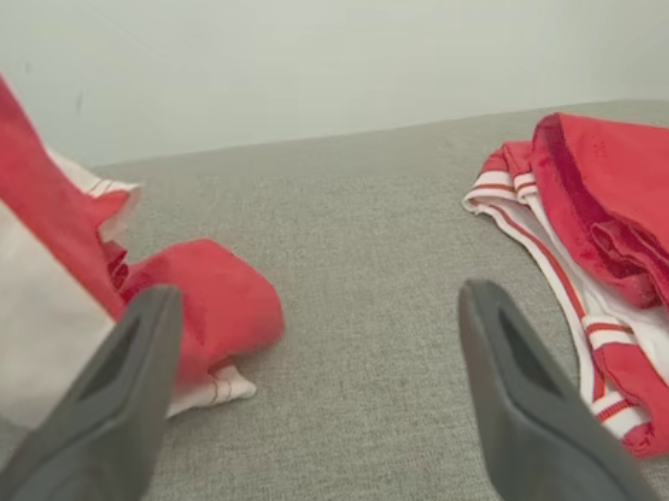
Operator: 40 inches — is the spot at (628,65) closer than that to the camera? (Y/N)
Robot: Y
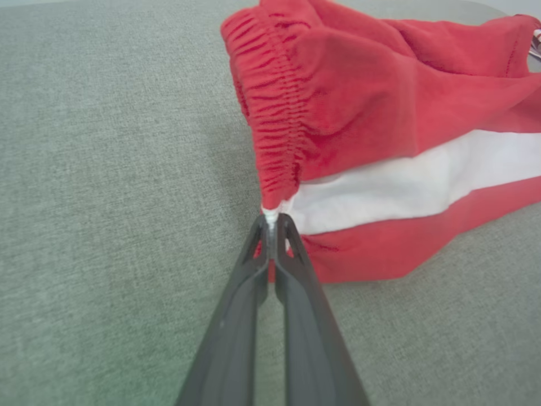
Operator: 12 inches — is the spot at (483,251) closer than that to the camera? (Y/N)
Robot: Y
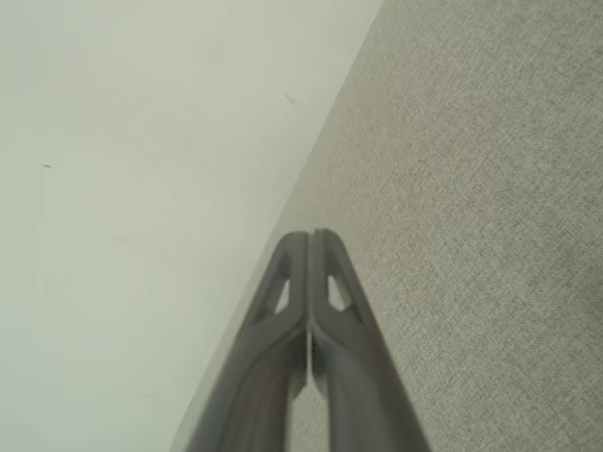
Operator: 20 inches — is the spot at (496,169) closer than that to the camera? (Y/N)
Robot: Y
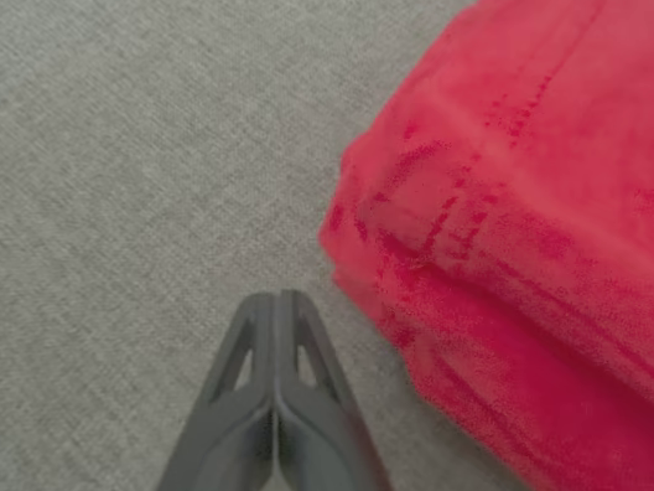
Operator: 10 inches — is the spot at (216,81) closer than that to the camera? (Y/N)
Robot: Y
